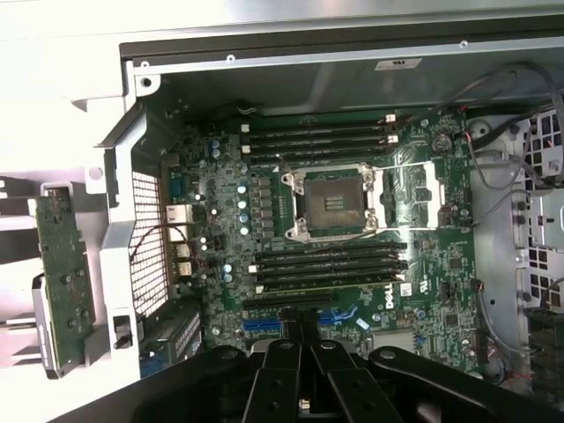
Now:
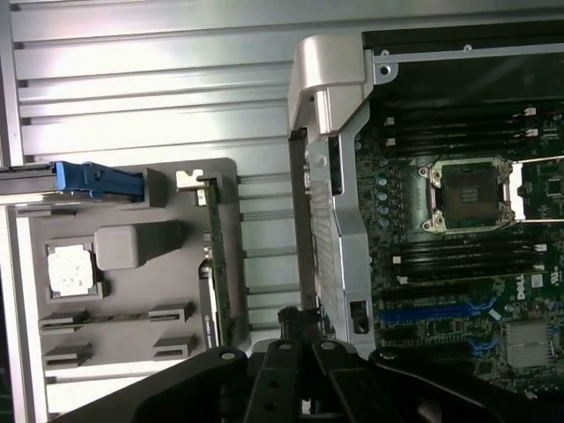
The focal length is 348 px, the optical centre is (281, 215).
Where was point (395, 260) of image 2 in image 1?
[250, 269]
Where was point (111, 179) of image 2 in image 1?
out of view
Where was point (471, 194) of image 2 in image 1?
[336, 201]
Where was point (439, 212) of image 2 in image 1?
[302, 220]
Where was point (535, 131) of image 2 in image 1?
[394, 138]
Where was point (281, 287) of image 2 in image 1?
hidden
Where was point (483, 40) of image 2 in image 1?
[247, 49]
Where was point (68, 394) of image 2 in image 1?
out of view
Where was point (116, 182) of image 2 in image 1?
out of view
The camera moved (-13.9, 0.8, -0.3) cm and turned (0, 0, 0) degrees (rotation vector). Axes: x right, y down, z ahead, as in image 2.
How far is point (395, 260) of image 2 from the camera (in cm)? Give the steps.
Match in image 1: (250, 269)
Lens distortion: small
With the camera's turn undone = (250, 269) rotated by (0, 0, 0) degrees = (250, 269)
Shift in x = 250 − 395 = -145 px
Pixels from centre = 250 − 281 = -31 px
Depth = (focal length × move right − pixels from centre × move ahead) / shift = (348 × (-13.9) − (-31) × (-0.3)) / (-145) = (-4837.2 − 9.3) / (-145) = -4846.5 / (-145) = 33.4 cm
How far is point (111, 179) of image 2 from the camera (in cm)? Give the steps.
Match in image 1: out of view, so can't triangulate
Estimated depth ≈ 26.0 cm
